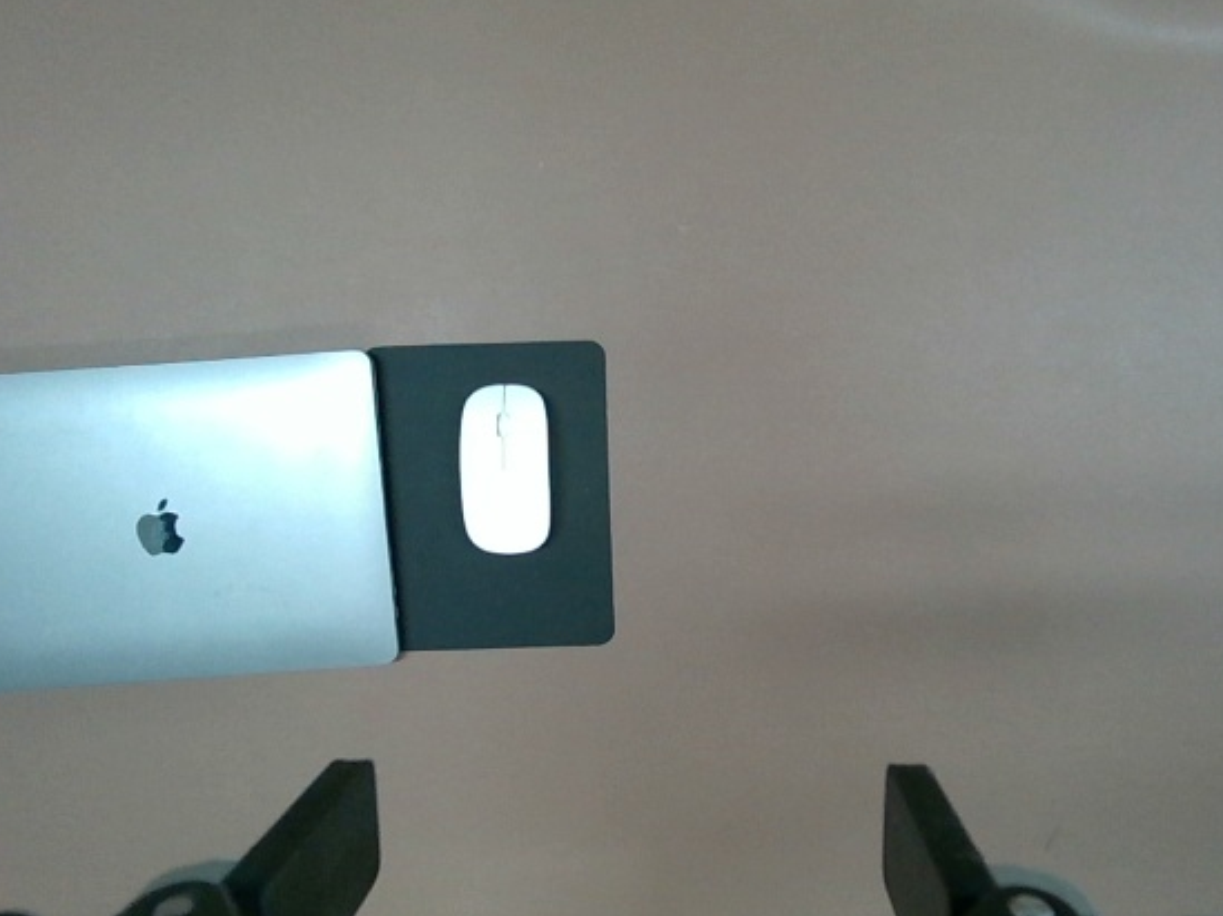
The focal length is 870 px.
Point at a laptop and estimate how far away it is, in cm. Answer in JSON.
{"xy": [174, 522], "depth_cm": 57.3}
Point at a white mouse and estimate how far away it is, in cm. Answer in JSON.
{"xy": [506, 415], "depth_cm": 57.7}
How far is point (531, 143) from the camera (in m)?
0.573
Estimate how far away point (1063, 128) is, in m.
0.584
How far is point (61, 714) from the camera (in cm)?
59.3
